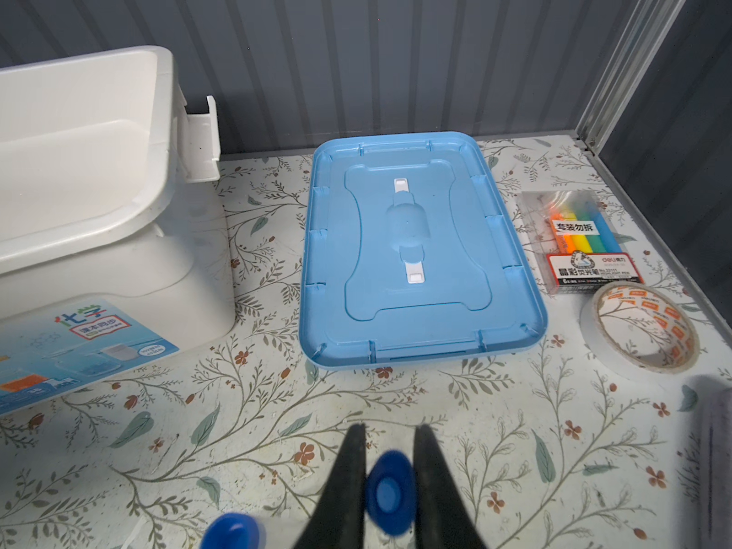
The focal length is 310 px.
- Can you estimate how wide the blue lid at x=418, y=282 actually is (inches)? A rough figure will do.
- 10 in
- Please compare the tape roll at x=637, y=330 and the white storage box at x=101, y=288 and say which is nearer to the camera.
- The white storage box
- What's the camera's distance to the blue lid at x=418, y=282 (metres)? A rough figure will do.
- 0.34 m
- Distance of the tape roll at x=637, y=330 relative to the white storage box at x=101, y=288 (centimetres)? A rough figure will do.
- 45 cm
